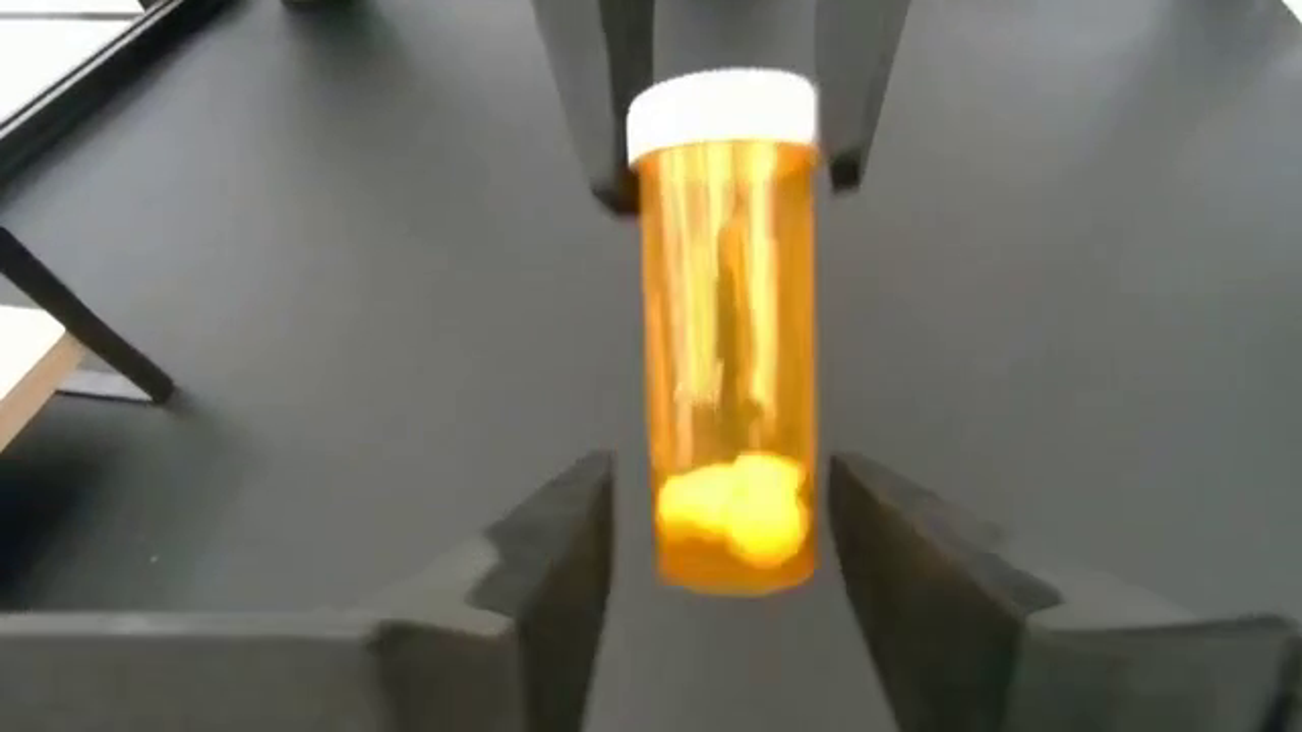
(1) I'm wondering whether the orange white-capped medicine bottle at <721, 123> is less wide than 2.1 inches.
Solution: Yes
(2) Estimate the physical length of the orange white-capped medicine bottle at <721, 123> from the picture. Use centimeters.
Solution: I'd put the orange white-capped medicine bottle at <721, 123> at 6.6 centimeters.
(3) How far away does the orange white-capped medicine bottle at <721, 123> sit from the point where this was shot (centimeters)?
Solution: Its depth is about 8.0 centimeters.
